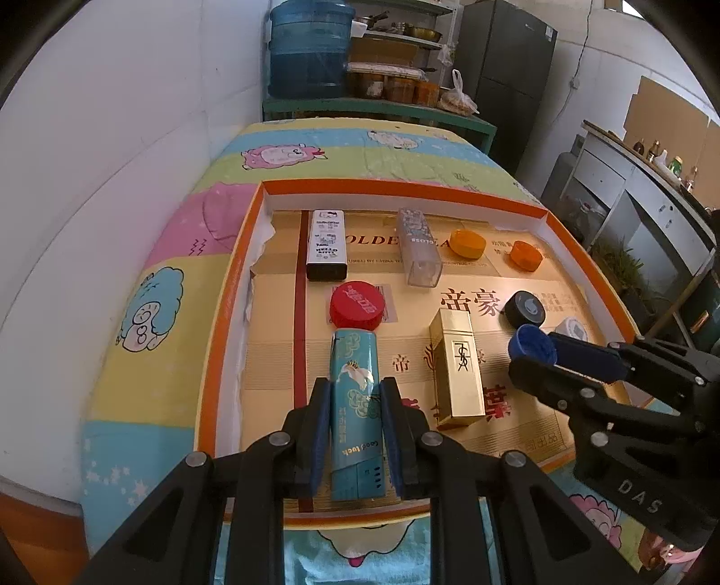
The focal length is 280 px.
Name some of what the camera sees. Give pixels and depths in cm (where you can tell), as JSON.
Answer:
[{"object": "red cap", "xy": [357, 305], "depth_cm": 14.5}, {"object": "clear box", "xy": [419, 251]}, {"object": "orange-rimmed tray", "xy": [234, 288], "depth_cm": 13.9}, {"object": "white box", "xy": [326, 245], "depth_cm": 17.4}, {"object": "cartoon-print sheet", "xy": [171, 251], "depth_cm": 18.8}, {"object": "teal box", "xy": [355, 405], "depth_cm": 11.3}]

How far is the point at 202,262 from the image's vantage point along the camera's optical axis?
181 mm

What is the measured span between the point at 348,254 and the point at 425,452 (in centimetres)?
14.7

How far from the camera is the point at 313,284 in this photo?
0.546 ft

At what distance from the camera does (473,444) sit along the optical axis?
0.394ft

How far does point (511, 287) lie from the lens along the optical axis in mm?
188

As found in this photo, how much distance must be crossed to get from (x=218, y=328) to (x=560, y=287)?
26.3cm

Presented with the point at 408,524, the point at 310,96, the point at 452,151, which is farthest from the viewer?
the point at 310,96

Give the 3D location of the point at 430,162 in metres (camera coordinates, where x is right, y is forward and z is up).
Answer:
(0.110, 0.355, 0.225)

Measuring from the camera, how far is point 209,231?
20.6cm

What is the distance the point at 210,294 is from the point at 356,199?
0.141 meters

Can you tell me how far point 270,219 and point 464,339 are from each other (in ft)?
0.579

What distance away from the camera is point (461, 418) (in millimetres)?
114

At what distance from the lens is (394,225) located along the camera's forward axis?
8.66 inches

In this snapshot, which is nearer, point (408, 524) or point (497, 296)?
point (408, 524)

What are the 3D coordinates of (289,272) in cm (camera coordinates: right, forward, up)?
(-4.3, 17.1, 2.7)

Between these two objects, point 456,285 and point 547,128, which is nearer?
point 456,285

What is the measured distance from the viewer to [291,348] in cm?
14.1
